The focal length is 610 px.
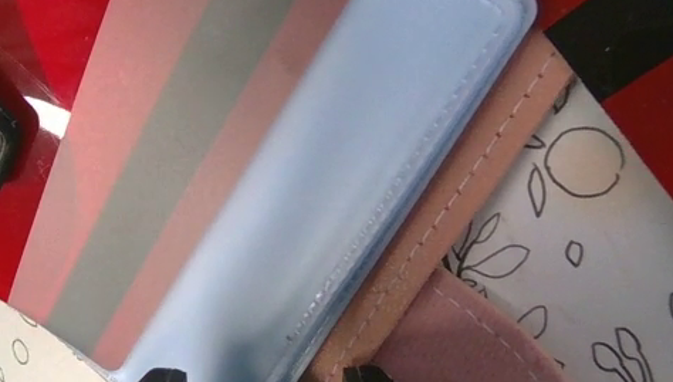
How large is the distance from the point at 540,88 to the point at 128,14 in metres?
0.060

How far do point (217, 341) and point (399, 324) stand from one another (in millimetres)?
30

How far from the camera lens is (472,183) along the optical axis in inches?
3.32

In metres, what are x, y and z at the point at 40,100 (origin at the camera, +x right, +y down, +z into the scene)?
(-0.049, -0.015, 0.094)

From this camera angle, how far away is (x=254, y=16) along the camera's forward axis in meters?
0.086

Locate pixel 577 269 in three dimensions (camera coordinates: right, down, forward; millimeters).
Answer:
(31, 10, 83)

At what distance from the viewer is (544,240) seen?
0.084 metres

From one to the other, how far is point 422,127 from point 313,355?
40 millimetres

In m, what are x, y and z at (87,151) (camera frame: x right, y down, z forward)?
(-0.042, -0.007, 0.097)

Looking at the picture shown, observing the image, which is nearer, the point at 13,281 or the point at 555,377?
the point at 555,377

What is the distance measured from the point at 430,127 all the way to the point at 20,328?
0.112m

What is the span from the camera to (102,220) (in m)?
0.101

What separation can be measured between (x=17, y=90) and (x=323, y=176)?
5.2 cm

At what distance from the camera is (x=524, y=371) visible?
86 mm

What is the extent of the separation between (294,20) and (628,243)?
2.04 inches

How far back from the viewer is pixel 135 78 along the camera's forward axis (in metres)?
0.093

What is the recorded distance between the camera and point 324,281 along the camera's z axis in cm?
9.1

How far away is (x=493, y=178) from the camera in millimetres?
84

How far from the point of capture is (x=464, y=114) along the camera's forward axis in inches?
3.19

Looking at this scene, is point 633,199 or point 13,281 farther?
point 13,281
